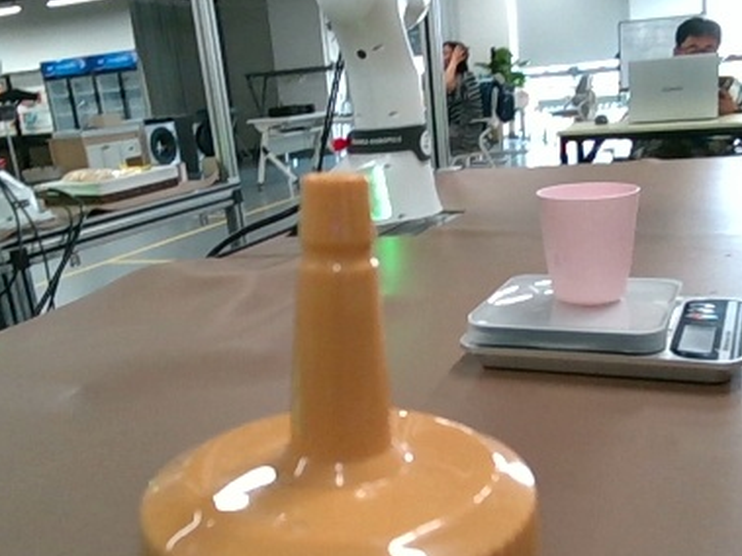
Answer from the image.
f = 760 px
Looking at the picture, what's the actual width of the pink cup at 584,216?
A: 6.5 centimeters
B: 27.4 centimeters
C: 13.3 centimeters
A
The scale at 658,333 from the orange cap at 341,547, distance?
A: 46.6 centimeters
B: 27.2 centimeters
A
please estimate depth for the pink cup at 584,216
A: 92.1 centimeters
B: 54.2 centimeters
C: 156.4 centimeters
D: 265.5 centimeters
B
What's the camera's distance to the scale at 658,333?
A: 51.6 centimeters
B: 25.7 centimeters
A
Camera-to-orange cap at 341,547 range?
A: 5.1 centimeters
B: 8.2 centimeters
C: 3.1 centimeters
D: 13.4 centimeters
B
